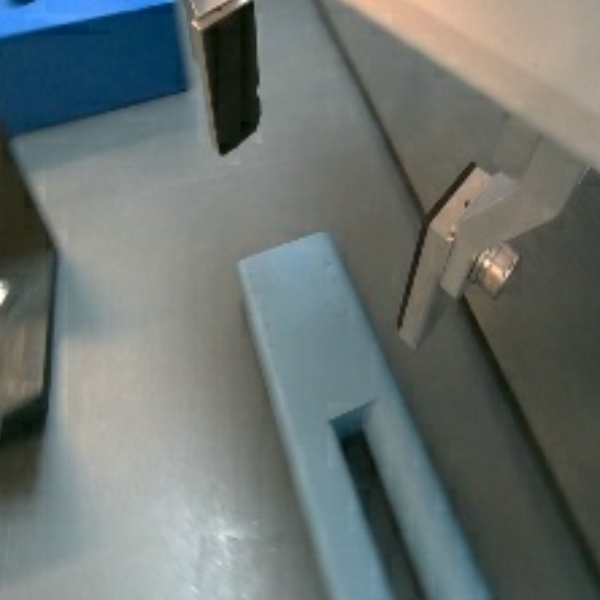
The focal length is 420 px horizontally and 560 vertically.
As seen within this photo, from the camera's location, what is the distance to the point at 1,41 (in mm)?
252

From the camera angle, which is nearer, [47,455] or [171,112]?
[47,455]

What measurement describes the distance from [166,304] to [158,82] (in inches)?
5.82

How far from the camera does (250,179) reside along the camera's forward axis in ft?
0.873

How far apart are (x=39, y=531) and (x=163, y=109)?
219 millimetres

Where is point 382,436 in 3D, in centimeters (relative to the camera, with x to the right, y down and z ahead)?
(3.3, 4.1, 16.8)

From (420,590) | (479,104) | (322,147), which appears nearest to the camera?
(420,590)

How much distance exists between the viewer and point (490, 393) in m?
0.197

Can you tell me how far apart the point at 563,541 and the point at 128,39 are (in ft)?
1.042

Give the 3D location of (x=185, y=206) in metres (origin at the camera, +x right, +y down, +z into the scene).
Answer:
(-0.069, -0.042, 0.254)

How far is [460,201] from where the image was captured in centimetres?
10.8

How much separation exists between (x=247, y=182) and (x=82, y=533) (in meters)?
0.169

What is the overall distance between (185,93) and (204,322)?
162 mm

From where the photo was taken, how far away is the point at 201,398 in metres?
0.194

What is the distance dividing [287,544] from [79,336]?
0.128m

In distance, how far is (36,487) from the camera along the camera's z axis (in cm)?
17.4

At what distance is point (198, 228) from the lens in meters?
0.246

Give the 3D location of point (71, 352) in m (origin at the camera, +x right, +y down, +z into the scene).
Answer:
(-0.112, 0.019, 0.205)

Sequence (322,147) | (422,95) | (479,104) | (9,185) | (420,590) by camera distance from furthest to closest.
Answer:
(322,147), (422,95), (479,104), (9,185), (420,590)

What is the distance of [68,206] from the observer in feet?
0.830

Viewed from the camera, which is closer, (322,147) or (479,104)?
(479,104)

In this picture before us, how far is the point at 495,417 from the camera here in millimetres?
191

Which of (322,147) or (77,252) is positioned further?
(322,147)
